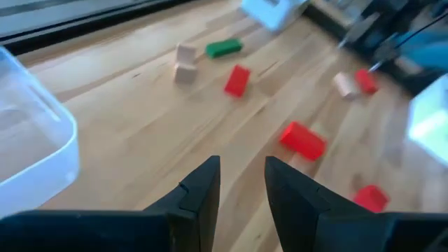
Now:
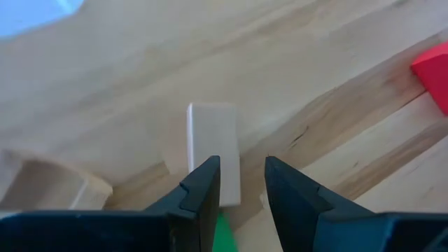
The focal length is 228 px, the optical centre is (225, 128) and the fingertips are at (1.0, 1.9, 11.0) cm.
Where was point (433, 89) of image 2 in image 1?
[297, 149]
